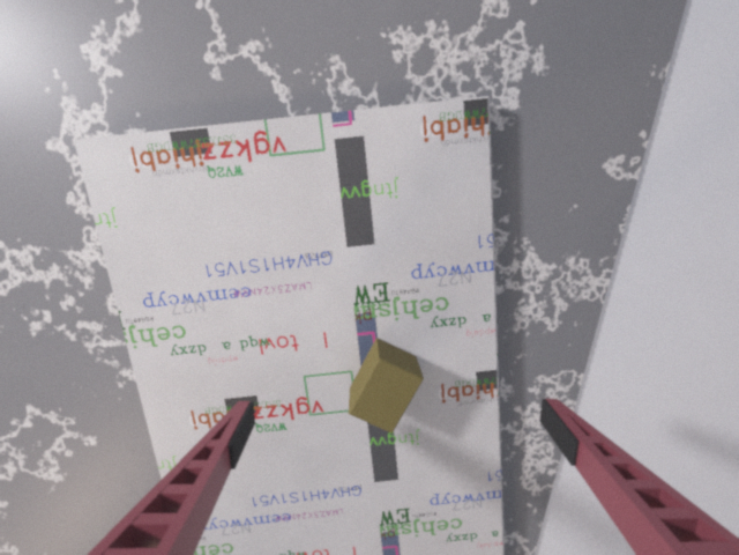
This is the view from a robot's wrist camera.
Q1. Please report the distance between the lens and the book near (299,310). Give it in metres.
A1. 0.160m

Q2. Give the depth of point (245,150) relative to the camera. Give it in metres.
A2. 0.145m

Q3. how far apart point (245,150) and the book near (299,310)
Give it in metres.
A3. 0.065m

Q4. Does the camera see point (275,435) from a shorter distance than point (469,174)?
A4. no

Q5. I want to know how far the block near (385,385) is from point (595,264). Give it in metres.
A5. 0.107m

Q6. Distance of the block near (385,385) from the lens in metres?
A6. 0.145m

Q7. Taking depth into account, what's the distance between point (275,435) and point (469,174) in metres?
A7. 0.138m

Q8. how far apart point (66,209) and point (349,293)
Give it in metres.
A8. 0.121m

